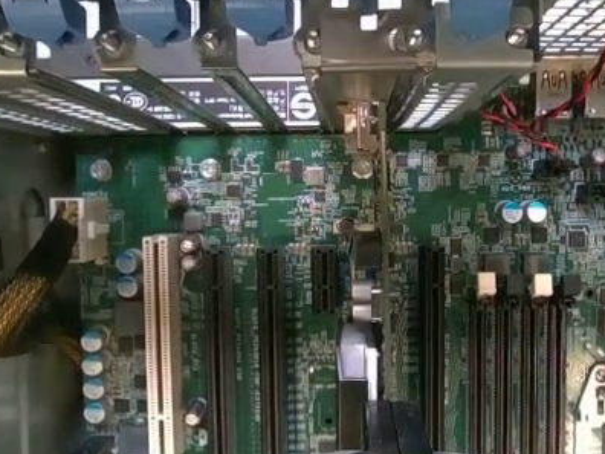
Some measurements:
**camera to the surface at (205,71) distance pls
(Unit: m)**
0.129 m

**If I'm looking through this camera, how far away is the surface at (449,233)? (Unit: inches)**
9.0 in

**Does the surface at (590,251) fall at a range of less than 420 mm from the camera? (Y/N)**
Y

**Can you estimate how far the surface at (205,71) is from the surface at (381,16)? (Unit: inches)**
1.5 in

